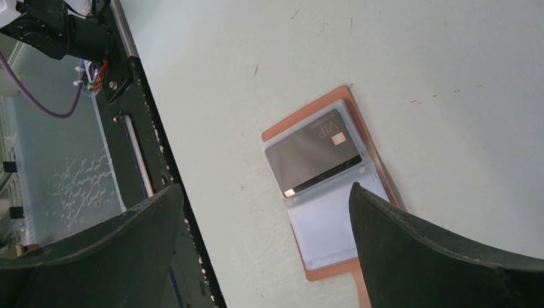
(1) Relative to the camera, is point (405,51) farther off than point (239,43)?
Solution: No.
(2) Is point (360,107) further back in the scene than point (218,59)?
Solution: No.
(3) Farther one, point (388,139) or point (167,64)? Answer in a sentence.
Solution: Of point (388,139) and point (167,64), the more remote from the camera is point (167,64).
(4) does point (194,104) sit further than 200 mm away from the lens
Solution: Yes.
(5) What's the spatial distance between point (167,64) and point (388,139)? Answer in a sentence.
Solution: A straight line from point (167,64) to point (388,139) would be 327 mm long.
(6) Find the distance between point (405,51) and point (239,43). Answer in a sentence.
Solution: The distance from point (405,51) to point (239,43) is 192 mm.
